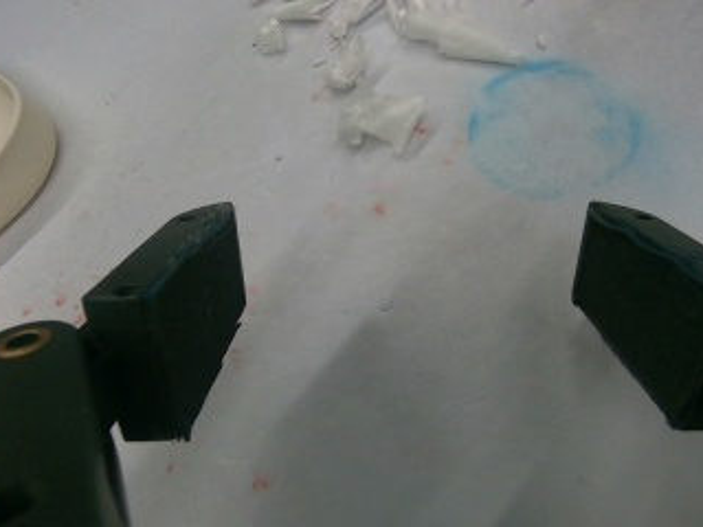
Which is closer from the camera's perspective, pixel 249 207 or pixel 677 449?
pixel 677 449

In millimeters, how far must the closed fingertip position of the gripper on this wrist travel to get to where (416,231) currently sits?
21

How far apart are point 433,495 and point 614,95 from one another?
11.4cm

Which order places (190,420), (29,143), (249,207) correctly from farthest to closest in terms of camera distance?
(29,143) → (249,207) → (190,420)

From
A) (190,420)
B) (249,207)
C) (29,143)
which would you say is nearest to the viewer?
(190,420)

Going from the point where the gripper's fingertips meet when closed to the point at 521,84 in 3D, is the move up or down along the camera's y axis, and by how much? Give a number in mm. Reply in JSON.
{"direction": "up", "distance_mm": 49}

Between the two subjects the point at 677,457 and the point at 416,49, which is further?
the point at 416,49

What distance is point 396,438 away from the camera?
105 millimetres

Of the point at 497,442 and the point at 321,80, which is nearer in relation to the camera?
the point at 497,442

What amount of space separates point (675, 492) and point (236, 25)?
0.207 meters

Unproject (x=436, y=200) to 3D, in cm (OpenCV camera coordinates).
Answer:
(2.3, -1.7, 12.9)

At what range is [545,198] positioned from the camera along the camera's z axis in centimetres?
12.0

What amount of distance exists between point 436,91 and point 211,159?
0.077 m

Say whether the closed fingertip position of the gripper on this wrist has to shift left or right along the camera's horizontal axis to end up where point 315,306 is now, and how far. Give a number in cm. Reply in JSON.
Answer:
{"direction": "left", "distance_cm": 2.2}

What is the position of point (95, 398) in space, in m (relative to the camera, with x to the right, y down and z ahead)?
(-0.033, 0.017, 0.063)

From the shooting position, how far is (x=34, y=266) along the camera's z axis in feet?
0.537

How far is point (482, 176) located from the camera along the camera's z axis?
0.128 metres

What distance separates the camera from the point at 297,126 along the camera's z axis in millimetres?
158

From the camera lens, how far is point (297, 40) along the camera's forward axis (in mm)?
178

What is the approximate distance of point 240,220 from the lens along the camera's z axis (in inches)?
5.77

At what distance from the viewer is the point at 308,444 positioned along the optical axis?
110 millimetres

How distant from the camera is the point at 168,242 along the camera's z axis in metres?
0.088

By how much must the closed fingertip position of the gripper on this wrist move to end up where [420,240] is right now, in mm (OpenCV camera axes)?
(6, -2, 18)

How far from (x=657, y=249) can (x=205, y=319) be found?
7.9 cm

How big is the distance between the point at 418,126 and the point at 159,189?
88 mm

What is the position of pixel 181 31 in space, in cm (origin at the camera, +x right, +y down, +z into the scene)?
(-7.1, -9.7, 20.4)
